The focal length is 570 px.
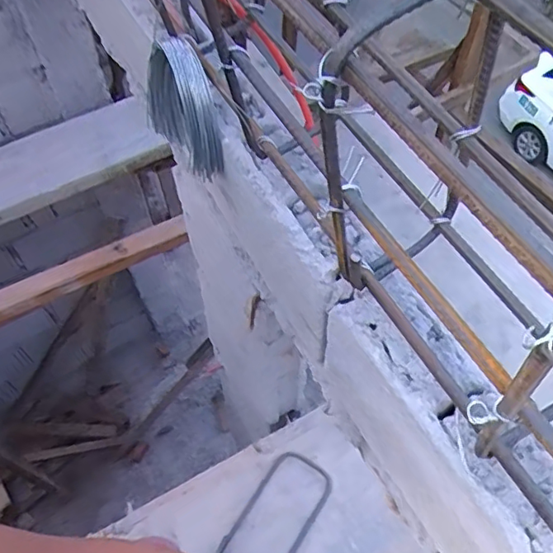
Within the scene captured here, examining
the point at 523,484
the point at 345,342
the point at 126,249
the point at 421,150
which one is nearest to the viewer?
the point at 421,150

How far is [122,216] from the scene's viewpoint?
8.507 ft

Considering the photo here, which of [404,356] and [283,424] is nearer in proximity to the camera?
[404,356]

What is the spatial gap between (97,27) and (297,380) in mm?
854

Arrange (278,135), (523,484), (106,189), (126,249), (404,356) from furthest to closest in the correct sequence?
(106,189)
(126,249)
(278,135)
(404,356)
(523,484)

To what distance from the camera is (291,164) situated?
658 mm

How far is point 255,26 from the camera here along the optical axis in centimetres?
78.0

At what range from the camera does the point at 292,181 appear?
61.4 cm

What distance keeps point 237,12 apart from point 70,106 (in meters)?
1.526

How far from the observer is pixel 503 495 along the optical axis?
472mm

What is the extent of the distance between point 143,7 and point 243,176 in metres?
0.383

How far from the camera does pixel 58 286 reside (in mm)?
1588

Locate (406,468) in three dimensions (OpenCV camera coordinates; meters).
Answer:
(0.136, 0.200, 0.591)

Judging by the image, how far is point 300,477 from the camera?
1.298 m

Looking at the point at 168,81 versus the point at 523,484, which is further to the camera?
the point at 168,81

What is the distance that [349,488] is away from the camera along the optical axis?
4.180 ft

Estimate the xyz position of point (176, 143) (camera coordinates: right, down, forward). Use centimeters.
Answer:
(-14.8, -19.7, 83.6)

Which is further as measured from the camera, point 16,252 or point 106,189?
point 16,252

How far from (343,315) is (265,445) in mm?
843

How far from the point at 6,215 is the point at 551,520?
172.3 cm

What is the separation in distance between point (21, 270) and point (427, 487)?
2.496 meters

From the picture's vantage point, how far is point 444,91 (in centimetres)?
195.2

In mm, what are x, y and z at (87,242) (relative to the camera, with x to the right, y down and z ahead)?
(-923, -167, 2762)
